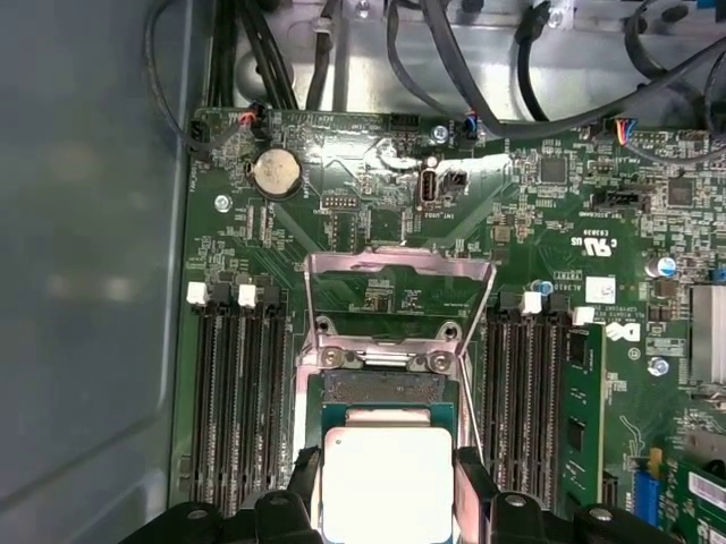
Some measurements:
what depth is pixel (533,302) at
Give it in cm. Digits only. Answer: 18.2
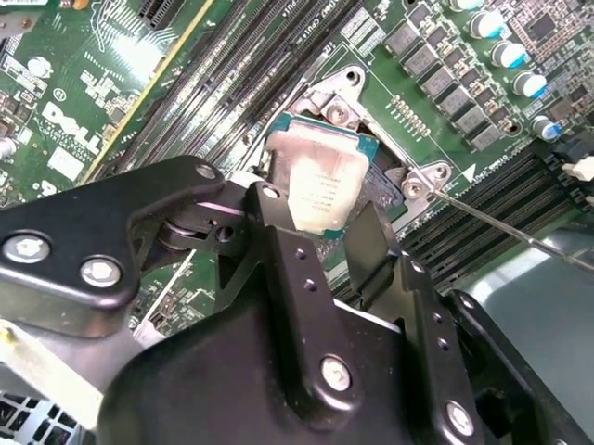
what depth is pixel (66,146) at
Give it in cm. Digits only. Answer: 16.3
